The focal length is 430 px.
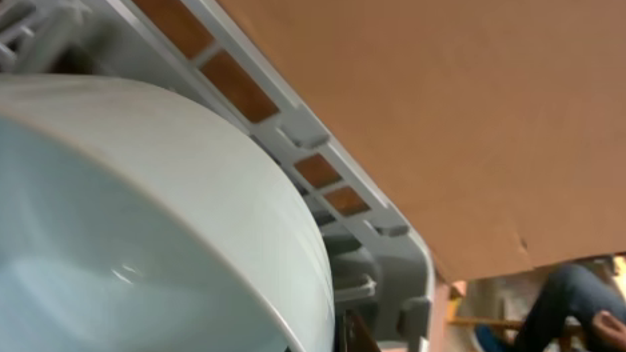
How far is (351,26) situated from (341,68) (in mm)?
41

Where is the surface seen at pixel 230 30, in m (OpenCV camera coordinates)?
(-0.044, -0.078, 0.232)

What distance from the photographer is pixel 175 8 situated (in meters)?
0.227

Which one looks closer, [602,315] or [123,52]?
[123,52]

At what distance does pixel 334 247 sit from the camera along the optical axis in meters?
0.338

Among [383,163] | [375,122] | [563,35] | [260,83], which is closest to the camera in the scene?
[260,83]

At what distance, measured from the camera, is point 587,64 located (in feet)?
1.011

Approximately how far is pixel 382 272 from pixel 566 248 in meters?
0.241

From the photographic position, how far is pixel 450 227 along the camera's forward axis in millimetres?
473

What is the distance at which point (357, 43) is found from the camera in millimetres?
348

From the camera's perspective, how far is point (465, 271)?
1.711ft

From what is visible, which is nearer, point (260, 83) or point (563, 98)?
point (260, 83)

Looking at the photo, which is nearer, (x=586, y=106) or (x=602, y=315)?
(x=586, y=106)

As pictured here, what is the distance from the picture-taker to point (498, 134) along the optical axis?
372mm

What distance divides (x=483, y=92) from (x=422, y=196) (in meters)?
0.139

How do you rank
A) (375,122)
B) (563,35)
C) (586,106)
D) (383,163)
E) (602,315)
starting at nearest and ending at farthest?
(563,35) < (586,106) < (375,122) < (383,163) < (602,315)

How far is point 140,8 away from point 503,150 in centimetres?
31.0

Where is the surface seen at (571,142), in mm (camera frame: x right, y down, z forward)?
(221, -29, 357)

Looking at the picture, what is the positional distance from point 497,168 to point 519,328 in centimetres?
155.0

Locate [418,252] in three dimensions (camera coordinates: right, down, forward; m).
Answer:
(0.078, 0.056, 0.316)

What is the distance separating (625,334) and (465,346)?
0.606m

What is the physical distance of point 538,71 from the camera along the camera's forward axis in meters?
0.323

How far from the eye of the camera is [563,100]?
333 mm
